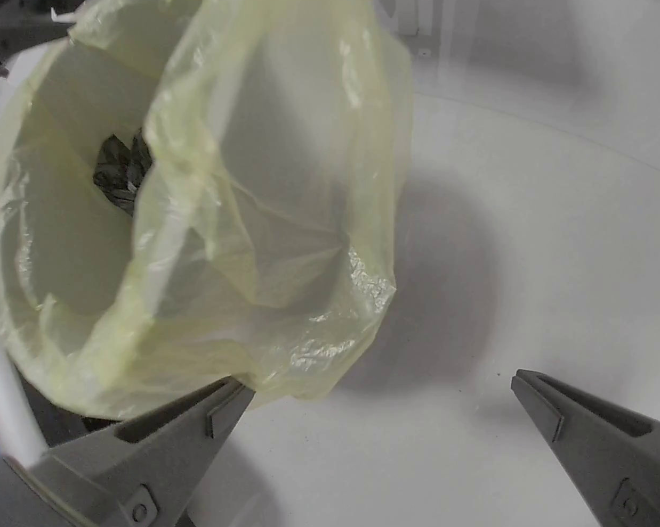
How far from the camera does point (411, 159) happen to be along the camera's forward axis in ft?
0.925

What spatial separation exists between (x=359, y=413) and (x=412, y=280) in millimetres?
161

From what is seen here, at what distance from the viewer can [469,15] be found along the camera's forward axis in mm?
262

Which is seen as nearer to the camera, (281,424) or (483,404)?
(483,404)

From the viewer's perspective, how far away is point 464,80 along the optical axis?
0.265 meters

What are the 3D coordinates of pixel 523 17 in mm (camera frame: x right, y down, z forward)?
(259, -350, 238)

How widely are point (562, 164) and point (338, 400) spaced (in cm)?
36.9

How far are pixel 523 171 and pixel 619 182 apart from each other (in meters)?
0.133

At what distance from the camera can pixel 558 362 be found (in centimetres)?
22.6

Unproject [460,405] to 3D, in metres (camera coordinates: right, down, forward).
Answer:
(0.133, 0.156, 0.257)

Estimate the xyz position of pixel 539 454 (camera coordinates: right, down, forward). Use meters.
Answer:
(0.227, 0.230, 0.225)

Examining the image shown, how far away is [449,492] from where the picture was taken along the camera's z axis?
0.835ft

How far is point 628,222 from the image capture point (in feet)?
0.656

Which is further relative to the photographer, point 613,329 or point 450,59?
point 450,59

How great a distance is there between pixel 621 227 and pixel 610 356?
0.152 meters

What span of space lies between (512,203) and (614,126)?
19.3cm

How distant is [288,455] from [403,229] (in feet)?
1.014

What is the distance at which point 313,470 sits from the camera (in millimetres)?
304

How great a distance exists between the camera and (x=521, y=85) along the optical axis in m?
0.242

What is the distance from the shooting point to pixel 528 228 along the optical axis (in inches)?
9.50

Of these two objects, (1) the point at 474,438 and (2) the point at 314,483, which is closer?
(1) the point at 474,438
